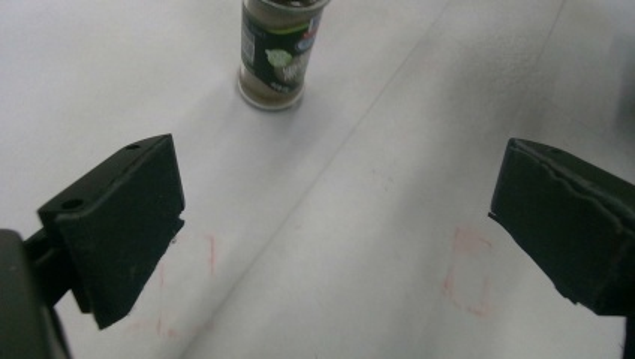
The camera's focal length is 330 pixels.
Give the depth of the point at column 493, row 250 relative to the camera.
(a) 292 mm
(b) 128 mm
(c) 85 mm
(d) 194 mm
(d) 194 mm
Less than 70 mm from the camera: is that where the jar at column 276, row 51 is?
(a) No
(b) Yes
(a) No
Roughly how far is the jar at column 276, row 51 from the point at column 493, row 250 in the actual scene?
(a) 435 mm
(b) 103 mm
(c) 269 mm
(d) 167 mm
(d) 167 mm
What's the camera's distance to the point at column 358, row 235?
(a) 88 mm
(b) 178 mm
(b) 178 mm
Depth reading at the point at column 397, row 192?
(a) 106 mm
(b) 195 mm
(b) 195 mm
